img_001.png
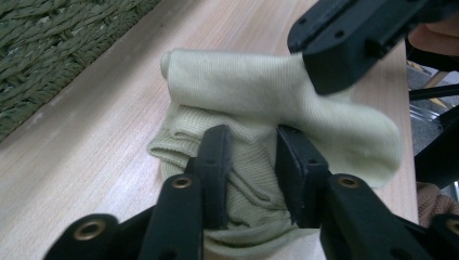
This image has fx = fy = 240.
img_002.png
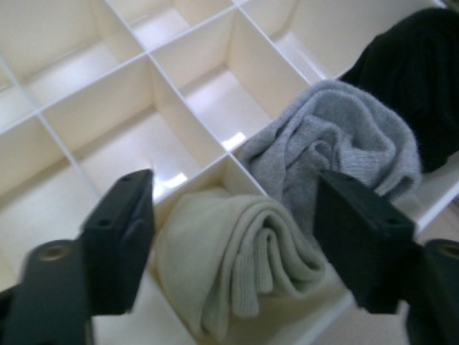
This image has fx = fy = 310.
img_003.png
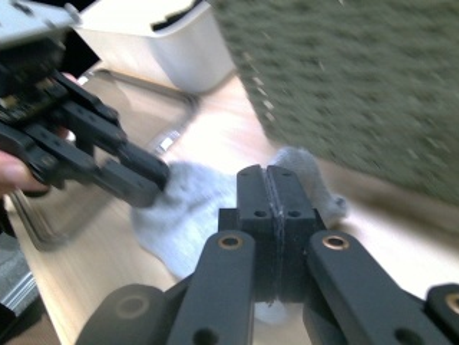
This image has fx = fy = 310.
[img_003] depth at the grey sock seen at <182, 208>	203 millimetres
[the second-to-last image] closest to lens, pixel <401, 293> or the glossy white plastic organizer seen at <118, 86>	pixel <401, 293>
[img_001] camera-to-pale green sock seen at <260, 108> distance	88 millimetres
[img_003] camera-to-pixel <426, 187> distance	159 millimetres
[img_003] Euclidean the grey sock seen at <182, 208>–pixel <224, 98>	144 millimetres
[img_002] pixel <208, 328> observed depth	105 millimetres
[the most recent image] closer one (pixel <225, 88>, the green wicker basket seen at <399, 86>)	the green wicker basket seen at <399, 86>
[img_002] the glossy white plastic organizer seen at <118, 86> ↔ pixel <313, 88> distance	93 millimetres
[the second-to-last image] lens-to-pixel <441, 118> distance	132 millimetres
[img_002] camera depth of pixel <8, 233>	152 millimetres
